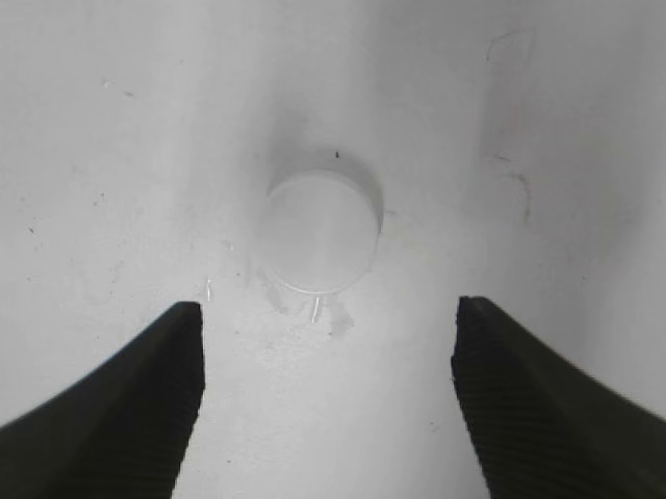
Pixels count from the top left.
Operator: Could you figure out which of point 150,34 and point 317,325 is farther away? Tell me briefly.
Robot: Point 317,325.
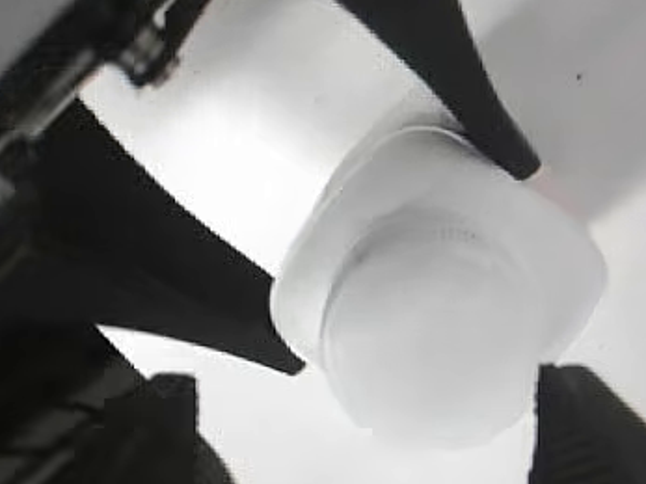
Operator: Could you figure out which of point 196,304 and point 535,108 is farther away? Tell me briefly.
Robot: Point 535,108.
